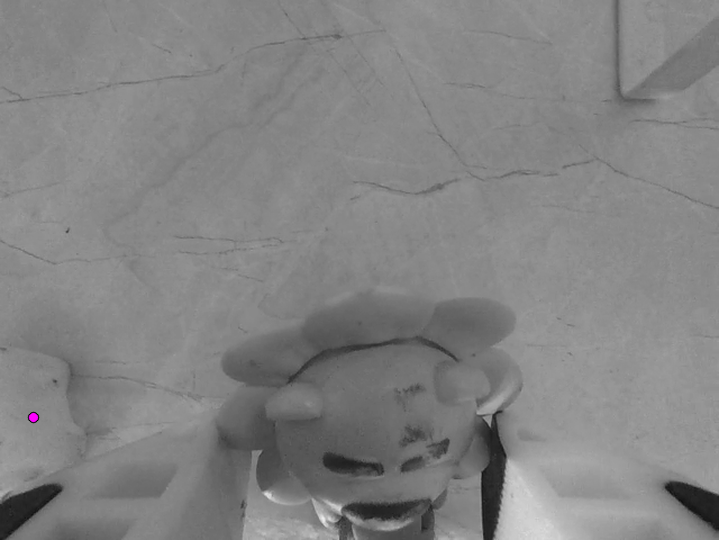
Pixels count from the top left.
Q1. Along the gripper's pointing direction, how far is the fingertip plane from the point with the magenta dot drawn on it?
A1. 1.0 cm

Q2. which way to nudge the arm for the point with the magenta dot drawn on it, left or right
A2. left

